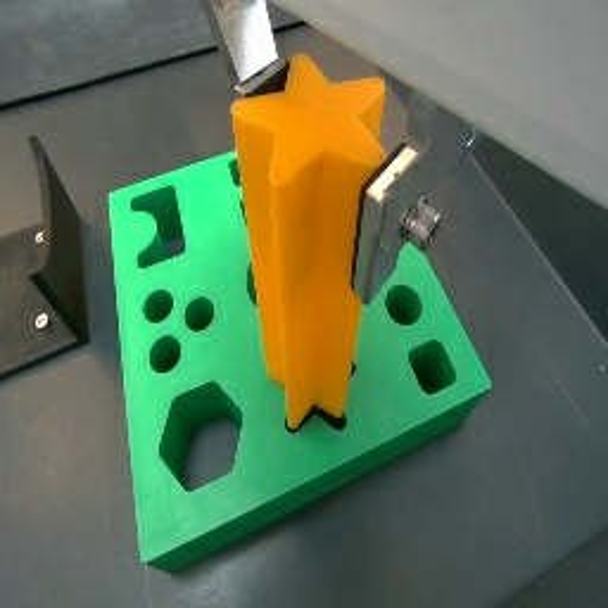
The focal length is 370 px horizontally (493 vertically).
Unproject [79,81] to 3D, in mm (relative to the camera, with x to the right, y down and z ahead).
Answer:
(-272, -208, 458)

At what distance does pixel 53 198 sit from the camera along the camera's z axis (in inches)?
12.22

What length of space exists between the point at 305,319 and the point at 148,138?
0.345 m

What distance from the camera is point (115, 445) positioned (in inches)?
10.90

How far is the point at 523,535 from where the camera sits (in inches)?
9.79

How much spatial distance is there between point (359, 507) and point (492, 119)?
0.230 meters

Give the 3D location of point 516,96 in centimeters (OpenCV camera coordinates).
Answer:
(3.8, -2.7, 6.4)

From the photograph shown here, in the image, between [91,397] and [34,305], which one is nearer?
[91,397]

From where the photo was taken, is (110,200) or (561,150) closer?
(561,150)

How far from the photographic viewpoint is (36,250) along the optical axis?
1.141 ft

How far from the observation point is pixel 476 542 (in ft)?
0.811

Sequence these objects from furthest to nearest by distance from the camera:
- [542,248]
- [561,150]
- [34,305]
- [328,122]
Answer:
[542,248], [34,305], [328,122], [561,150]

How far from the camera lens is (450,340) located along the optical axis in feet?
0.834

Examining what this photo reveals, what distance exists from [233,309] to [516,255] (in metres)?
0.267

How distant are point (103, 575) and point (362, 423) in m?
0.186

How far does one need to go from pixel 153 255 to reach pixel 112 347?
0.070 meters

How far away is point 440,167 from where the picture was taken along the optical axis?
9.6cm

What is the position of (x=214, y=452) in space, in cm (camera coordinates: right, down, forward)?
(-6.1, 8.2, 27.3)

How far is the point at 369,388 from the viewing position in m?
0.241

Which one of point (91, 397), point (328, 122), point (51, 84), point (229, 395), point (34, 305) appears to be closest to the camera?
point (328, 122)

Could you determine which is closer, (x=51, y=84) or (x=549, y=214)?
(x=549, y=214)

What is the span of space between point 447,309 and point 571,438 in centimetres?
12.3

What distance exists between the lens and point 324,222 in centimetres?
12.9
